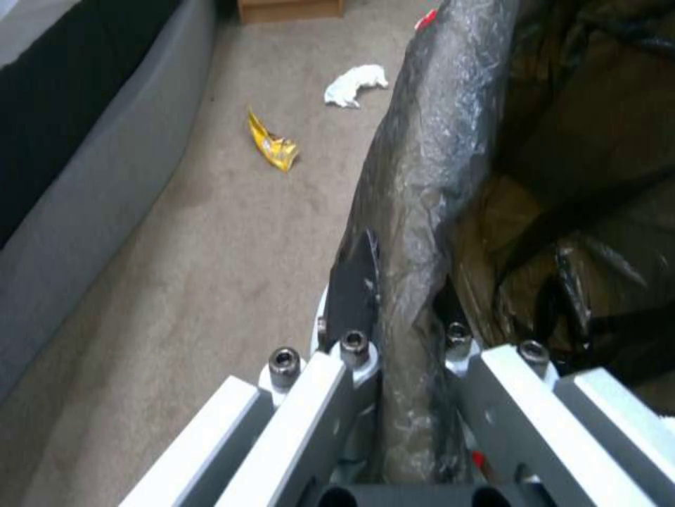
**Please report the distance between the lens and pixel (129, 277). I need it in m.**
0.678

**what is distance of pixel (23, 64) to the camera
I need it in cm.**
47.4

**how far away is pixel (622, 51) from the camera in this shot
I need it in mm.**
181

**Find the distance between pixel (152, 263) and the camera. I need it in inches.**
27.3

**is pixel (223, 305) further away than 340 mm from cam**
yes

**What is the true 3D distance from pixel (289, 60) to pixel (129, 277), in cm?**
72.7

